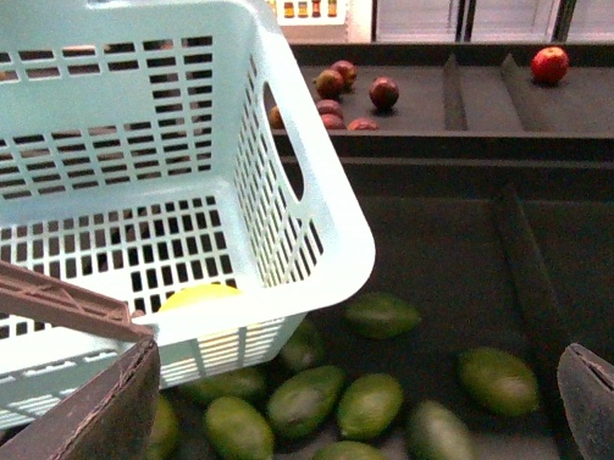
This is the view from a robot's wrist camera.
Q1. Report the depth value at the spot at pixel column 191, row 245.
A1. 474 mm

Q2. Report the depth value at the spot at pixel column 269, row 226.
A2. 400 mm

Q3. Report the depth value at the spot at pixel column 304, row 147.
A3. 306 mm

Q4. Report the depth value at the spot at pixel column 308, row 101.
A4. 327 mm

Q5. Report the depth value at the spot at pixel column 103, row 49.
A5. 388 mm

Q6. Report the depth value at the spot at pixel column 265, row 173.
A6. 375 mm

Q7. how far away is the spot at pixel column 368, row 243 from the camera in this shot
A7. 261 mm

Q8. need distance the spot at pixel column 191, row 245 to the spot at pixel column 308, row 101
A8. 211 mm

